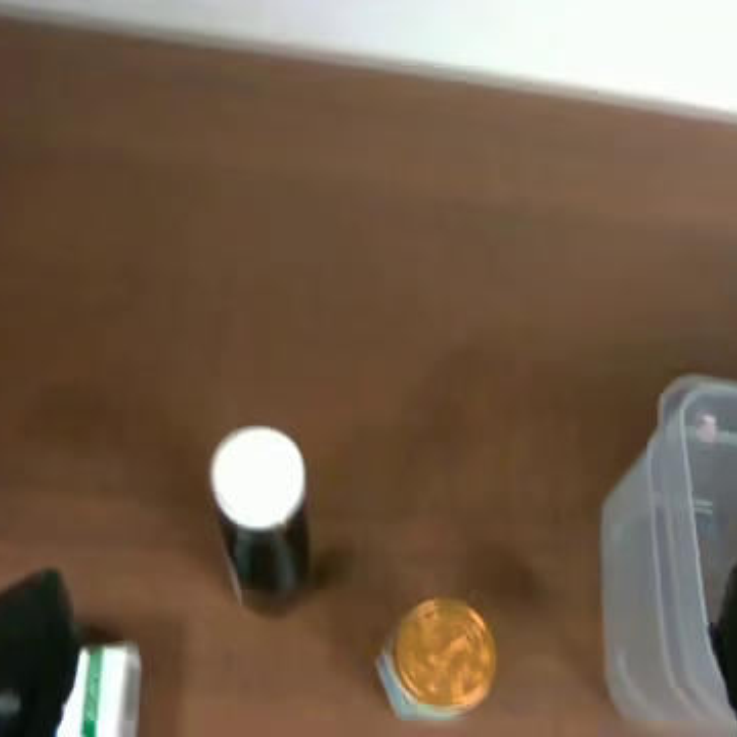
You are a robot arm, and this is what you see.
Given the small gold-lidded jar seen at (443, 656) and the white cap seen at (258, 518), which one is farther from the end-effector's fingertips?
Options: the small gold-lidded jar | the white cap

the small gold-lidded jar

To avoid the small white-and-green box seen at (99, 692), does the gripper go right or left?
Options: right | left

right

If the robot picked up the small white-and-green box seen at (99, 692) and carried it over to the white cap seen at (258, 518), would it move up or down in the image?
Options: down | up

up

